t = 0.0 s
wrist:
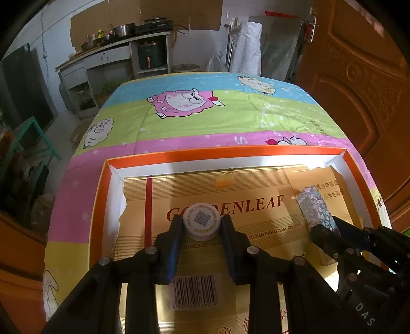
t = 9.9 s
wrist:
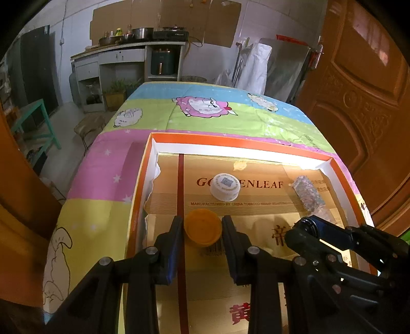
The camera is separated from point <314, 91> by 643 mm.
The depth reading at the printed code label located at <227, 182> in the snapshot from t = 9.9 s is 160 mm.
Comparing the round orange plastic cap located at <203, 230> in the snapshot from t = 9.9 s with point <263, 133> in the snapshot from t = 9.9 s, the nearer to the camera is the round orange plastic cap located at <203, 230> in the snapshot from t = 9.9 s.
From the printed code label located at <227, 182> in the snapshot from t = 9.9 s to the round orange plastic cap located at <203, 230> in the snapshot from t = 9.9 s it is 62 mm.
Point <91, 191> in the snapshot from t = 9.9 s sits 142 mm from the camera.
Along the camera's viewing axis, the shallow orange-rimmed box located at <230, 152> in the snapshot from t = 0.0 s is 142 mm out.
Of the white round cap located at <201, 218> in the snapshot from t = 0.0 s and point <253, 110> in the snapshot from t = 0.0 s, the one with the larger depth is point <253, 110> in the snapshot from t = 0.0 s.
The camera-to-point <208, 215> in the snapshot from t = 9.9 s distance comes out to 122 mm.
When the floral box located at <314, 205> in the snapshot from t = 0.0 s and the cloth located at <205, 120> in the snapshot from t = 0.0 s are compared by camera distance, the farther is the cloth.
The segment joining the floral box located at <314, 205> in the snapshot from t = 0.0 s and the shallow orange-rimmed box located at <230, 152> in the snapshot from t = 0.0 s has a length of 95 mm.
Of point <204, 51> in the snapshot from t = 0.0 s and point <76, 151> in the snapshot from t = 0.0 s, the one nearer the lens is point <76, 151> in the snapshot from t = 0.0 s.
